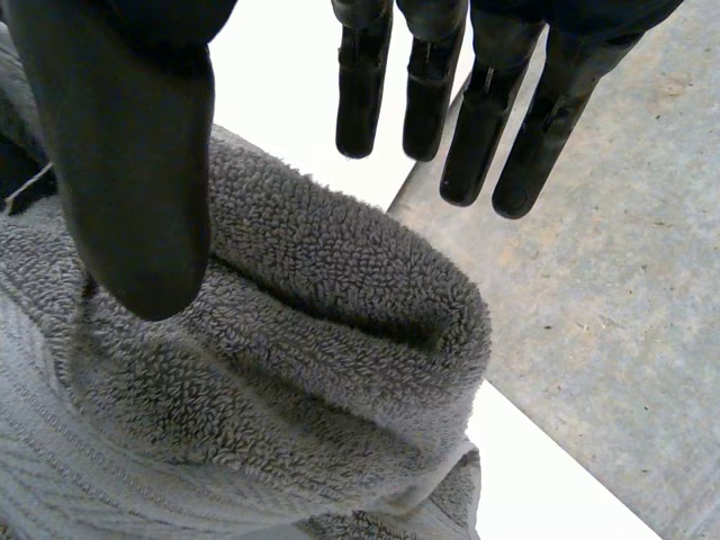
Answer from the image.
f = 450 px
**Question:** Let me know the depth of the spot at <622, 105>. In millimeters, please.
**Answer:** 547mm.

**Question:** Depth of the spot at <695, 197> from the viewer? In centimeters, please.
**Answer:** 46.0cm.

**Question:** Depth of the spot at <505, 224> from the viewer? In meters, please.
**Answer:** 0.621m.

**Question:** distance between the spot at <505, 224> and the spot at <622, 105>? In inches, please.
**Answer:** 7.9in.

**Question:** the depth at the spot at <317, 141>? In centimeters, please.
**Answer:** 66.5cm.

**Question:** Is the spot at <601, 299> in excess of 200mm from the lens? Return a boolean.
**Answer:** True

